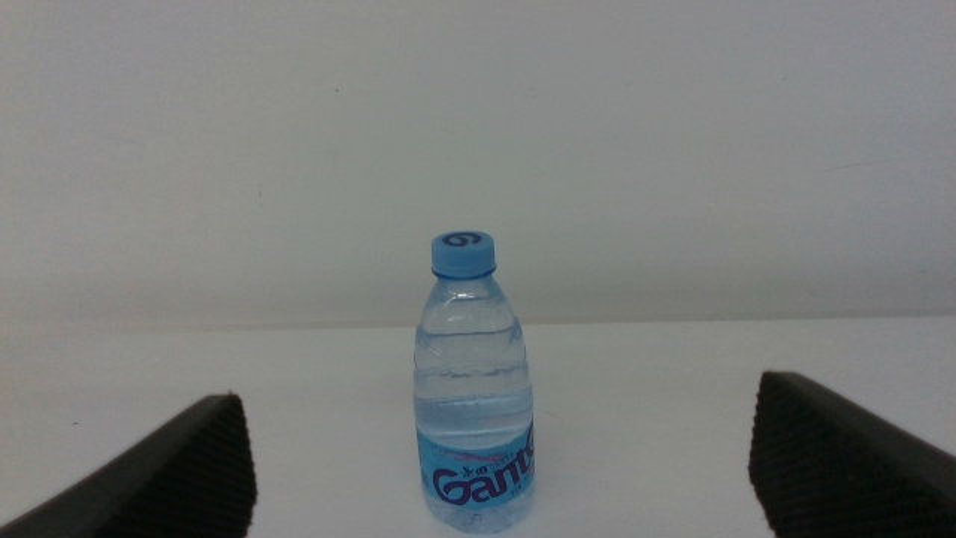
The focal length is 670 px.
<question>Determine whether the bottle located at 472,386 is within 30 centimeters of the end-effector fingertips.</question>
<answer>Yep</answer>
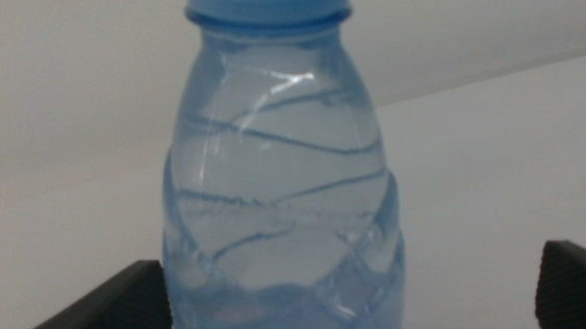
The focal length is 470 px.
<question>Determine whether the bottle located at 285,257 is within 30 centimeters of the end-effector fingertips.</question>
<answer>Yep</answer>
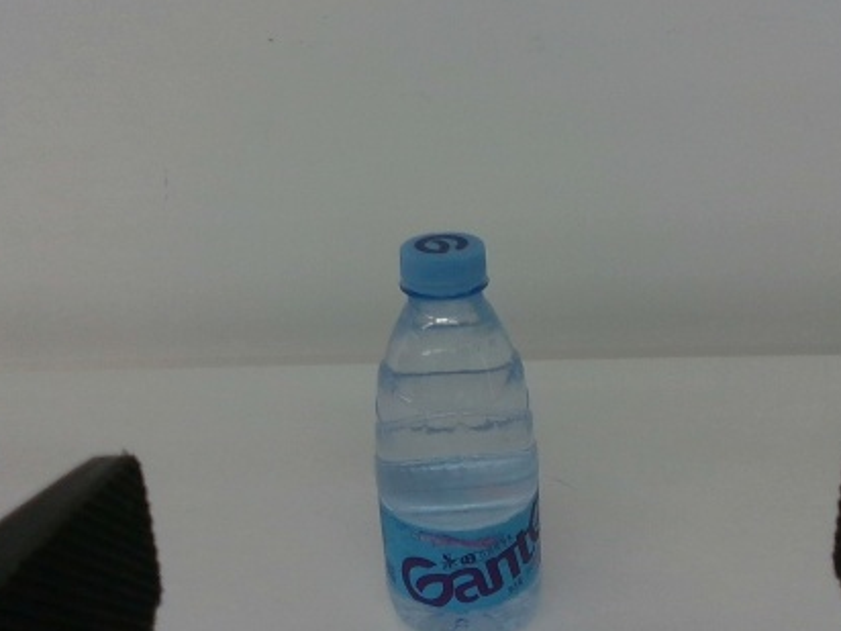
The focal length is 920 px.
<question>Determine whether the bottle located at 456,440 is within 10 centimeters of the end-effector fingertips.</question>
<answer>Nope</answer>
